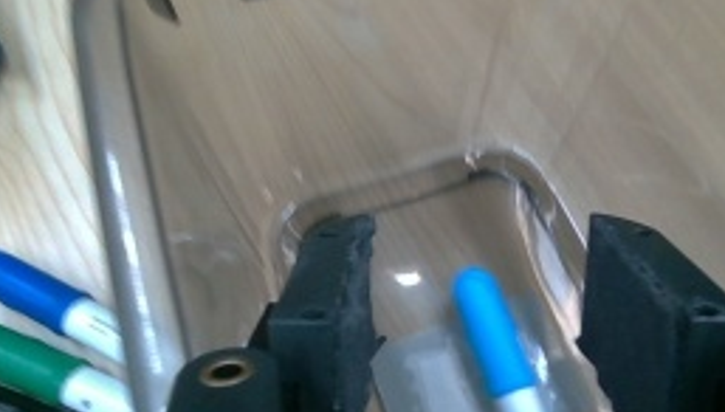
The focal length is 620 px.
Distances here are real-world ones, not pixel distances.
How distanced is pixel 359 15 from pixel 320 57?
0.068 ft

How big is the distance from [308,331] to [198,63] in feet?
0.406

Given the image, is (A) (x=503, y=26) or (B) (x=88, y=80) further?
(A) (x=503, y=26)

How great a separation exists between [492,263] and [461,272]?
0.072 ft

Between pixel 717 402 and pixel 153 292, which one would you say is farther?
pixel 153 292

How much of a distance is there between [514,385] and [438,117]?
0.115 m

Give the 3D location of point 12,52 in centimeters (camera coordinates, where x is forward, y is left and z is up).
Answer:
(29.8, 15.8, 7.0)

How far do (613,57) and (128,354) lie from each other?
0.176m

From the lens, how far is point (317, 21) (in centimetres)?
19.2

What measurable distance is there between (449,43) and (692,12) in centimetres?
8.1

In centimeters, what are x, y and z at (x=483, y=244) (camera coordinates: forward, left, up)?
(24.8, -5.0, -1.6)

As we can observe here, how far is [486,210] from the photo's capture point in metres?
0.255

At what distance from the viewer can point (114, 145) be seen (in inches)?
4.75

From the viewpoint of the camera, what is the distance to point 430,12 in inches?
8.00

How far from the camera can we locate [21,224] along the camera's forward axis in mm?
258

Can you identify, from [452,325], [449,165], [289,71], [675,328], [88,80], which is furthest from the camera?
[449,165]

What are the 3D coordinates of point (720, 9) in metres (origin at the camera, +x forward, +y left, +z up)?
(0.157, -0.097, 0.053)

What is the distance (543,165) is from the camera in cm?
26.2

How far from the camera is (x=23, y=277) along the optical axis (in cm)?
23.0

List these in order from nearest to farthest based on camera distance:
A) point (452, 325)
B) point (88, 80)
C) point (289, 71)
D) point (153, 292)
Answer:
point (153, 292) → point (88, 80) → point (289, 71) → point (452, 325)

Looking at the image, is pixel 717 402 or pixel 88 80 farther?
pixel 88 80

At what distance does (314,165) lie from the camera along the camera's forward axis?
26.7 cm

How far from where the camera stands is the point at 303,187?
0.860 ft
